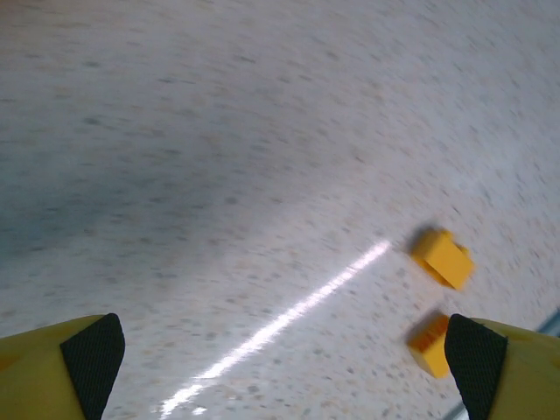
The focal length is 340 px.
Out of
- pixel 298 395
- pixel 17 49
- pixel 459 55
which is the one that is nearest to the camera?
pixel 17 49

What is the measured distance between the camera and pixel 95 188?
0.158m

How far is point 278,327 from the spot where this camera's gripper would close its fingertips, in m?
0.096

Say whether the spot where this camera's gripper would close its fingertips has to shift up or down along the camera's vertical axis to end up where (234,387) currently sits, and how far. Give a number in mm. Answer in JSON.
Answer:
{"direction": "down", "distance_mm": 60}

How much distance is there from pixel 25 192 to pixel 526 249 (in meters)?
0.296

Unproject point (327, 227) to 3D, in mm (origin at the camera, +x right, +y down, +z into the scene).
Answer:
(27, 10, 191)

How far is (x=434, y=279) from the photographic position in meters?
0.211

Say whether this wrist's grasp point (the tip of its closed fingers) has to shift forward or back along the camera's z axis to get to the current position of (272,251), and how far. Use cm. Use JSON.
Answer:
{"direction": "forward", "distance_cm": 8.9}

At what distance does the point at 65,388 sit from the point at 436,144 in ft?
0.697

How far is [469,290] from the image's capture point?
21.9 cm

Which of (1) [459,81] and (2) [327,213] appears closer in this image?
(2) [327,213]

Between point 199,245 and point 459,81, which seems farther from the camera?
point 459,81

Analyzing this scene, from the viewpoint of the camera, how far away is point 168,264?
168mm

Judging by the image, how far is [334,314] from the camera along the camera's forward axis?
19.3 centimetres

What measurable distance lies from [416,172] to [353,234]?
55 millimetres

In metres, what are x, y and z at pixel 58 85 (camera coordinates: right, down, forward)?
(-0.101, -0.056, 0.153)

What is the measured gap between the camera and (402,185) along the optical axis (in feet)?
0.666

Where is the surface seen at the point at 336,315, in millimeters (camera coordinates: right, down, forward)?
(32, 60, 194)

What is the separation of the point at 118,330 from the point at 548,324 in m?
0.279

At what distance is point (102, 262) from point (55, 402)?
10.1 cm

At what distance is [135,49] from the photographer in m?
0.161

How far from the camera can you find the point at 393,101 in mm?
200

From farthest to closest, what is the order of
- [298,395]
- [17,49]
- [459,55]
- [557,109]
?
1. [557,109]
2. [459,55]
3. [298,395]
4. [17,49]

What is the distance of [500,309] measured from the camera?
0.741ft

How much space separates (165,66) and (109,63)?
2.5 centimetres

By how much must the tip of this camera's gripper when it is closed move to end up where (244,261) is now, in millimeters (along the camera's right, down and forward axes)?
(-20, -7, 85)

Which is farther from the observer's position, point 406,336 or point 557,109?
point 557,109
